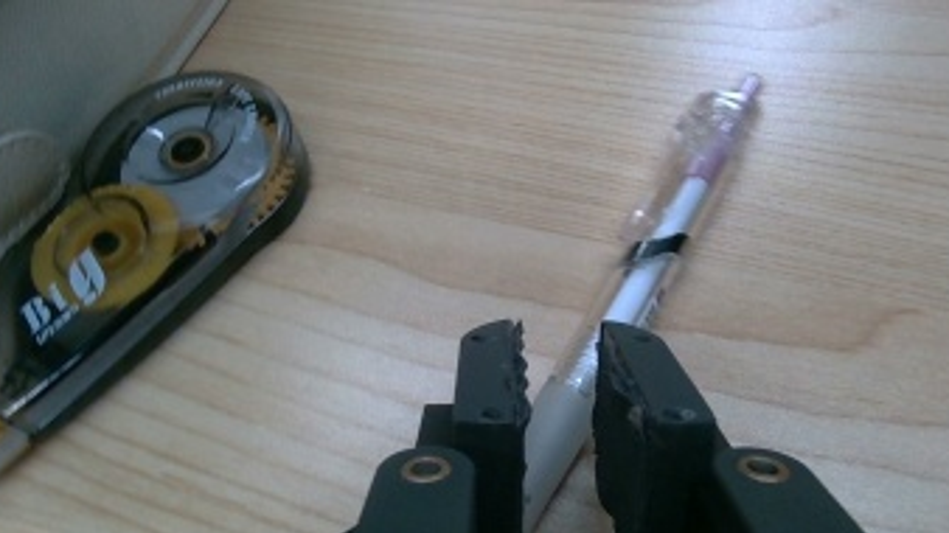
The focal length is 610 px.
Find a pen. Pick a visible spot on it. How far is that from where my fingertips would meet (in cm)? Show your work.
Where the fingertips would meet: at (554, 383), depth ≈ 11.2 cm
Pen: at (708, 133), depth ≈ 15.1 cm
Forward = object depth - fingertip depth = 15.1 - 11.2 = 3.9 cm
Right of the fingertips ≈ 4.2 cm
Down from the fingertips ≈ -5.9 cm
Distance = √(forward² + right² + down²) = √(3.9² + 4.2² + (-5.9)²) = 8.2 cm
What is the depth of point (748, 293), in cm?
13.0
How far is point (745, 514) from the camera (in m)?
0.064
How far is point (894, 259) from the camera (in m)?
0.132
